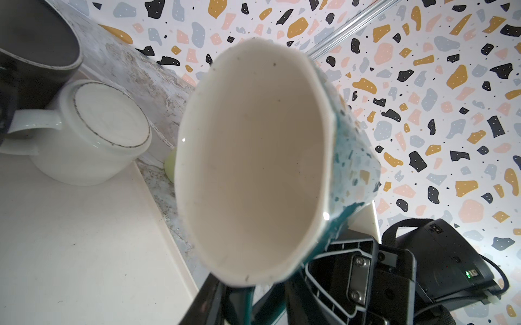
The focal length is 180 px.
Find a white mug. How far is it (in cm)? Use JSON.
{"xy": [91, 137], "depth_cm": 15.5}
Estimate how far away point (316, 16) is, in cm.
52.3
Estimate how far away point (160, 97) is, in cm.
38.2
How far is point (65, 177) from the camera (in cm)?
18.6
